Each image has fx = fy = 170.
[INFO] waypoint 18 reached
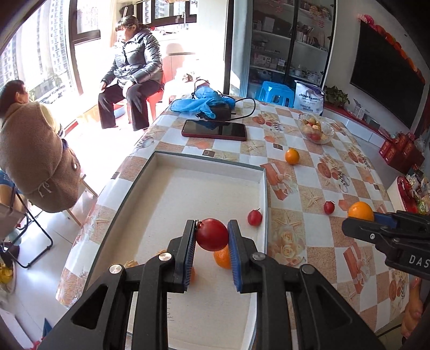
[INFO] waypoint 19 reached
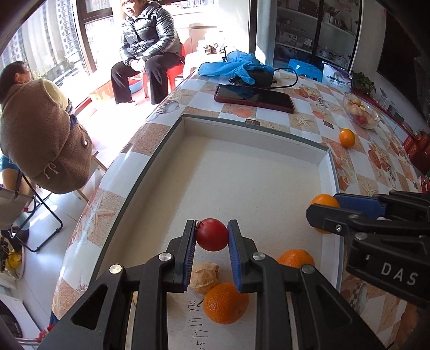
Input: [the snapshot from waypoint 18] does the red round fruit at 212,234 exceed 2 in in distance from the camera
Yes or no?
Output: yes
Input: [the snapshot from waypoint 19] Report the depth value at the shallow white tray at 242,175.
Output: approx. 7.6 in
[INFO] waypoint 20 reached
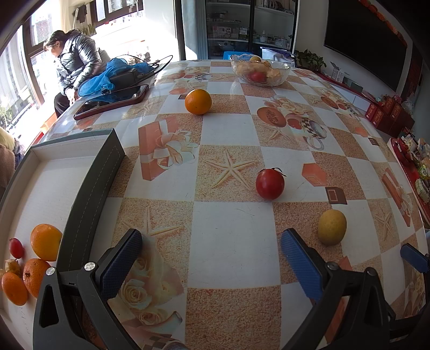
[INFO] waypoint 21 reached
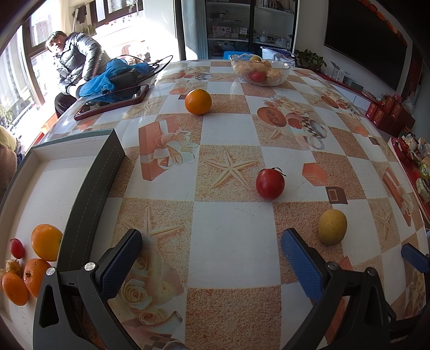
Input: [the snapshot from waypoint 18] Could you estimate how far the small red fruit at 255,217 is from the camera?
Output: approx. 9.0 in
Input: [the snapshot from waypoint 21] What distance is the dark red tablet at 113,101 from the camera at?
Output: approx. 9.4 in
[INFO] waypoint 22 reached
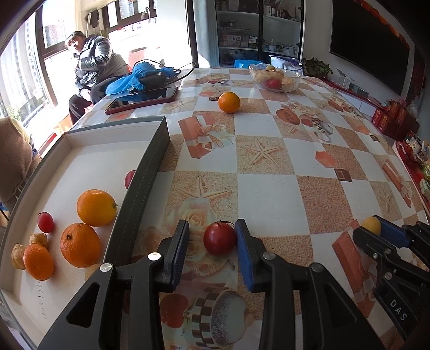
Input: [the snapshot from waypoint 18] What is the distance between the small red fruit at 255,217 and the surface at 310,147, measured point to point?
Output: approx. 12.0 in
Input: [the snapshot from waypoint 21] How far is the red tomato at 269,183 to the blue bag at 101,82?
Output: approx. 15.4 in
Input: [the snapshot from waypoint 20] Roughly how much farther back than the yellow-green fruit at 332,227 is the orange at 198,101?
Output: approx. 3.5 in
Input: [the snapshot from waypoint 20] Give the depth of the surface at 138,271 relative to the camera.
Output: approx. 3.7 in
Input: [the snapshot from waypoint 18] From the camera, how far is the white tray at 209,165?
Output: approx. 11.6 in
